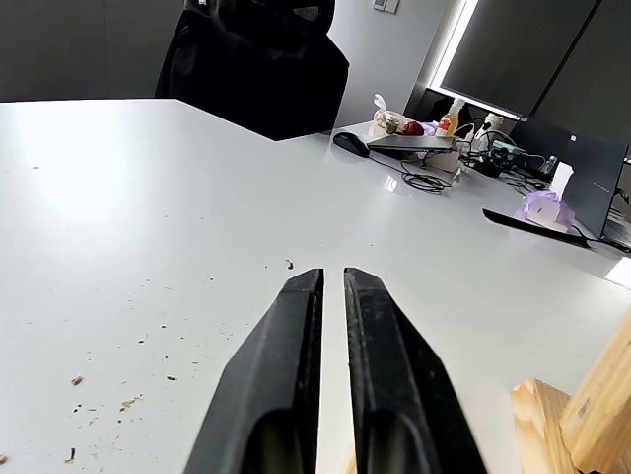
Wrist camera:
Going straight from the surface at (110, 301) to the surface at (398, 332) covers 8.2 inches.
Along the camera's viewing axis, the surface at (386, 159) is 31.8 inches out.
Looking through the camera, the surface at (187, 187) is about 13.9 inches away.
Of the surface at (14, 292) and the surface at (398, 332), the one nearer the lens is the surface at (398, 332).
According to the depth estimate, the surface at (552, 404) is 8.5 inches from the camera.
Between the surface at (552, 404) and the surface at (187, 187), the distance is 15.8 inches.
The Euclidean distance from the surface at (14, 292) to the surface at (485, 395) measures 13.1 inches.
